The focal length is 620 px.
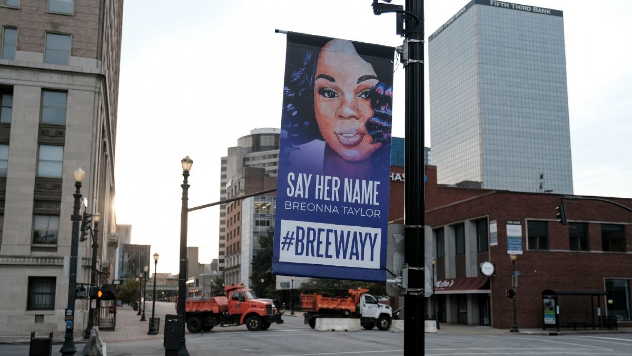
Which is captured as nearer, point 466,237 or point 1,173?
point 1,173

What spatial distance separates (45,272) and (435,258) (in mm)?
32405

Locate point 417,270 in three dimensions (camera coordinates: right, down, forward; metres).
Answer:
(1.14, 1.04, 7.02)

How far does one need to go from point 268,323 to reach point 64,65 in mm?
21613

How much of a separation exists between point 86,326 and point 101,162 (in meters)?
18.9

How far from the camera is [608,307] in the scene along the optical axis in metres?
46.7

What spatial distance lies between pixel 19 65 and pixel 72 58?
129 inches

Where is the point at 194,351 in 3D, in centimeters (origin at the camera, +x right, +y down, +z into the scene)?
(-492, 704, 2538)

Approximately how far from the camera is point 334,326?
40.2 meters

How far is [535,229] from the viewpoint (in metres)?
46.5

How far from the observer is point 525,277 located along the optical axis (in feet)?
149

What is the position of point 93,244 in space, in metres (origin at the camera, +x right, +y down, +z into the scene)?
(-12.75, 3.80, 35.81)

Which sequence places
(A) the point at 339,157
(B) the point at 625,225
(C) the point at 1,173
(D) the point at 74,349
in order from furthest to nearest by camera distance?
1. (B) the point at 625,225
2. (C) the point at 1,173
3. (D) the point at 74,349
4. (A) the point at 339,157

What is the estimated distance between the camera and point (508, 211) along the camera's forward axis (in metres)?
46.2

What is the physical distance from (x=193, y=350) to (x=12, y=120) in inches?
900

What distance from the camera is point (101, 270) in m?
53.5

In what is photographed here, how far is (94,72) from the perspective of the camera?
41875mm

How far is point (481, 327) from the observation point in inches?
1859

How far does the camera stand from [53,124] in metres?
40.6

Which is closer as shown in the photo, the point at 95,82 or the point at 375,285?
the point at 95,82

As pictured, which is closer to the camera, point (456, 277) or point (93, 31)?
point (93, 31)

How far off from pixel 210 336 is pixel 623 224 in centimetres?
3303

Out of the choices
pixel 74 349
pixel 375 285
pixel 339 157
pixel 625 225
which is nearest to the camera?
pixel 339 157
